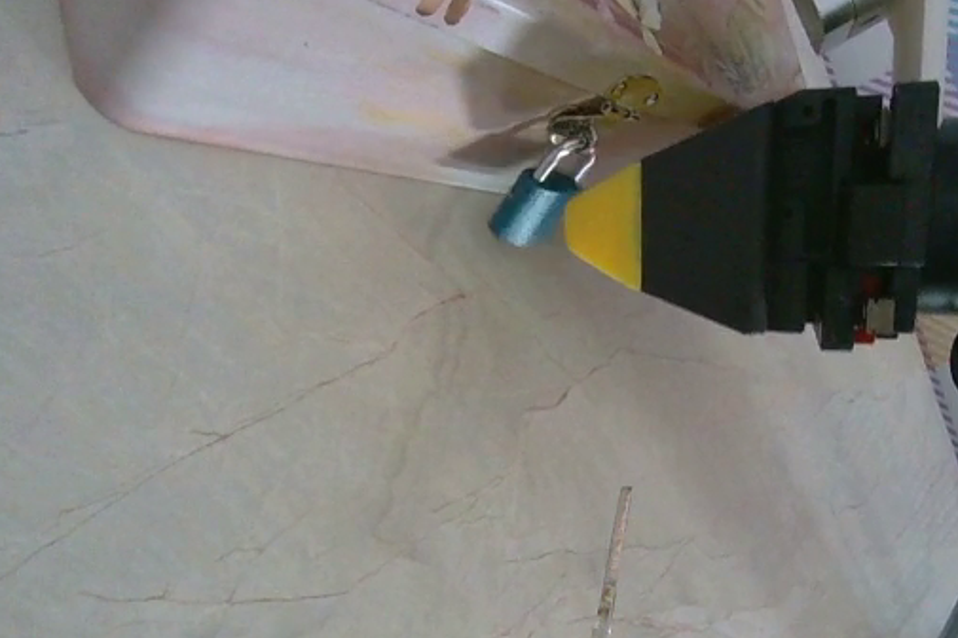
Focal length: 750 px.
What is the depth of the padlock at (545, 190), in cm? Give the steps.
Actual span ≈ 4.4 cm
Edges: (509, 243), (581, 139)
Span in the image = √((581 − 509)² + (243 − 139)²) = 126 px
Depth = focal length × actual span ÷ span in the image = 750 × 4.4 ÷ 126 = 26.2 cm
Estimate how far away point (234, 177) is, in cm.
20.1
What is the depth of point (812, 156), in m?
0.194
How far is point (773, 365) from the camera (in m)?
0.411
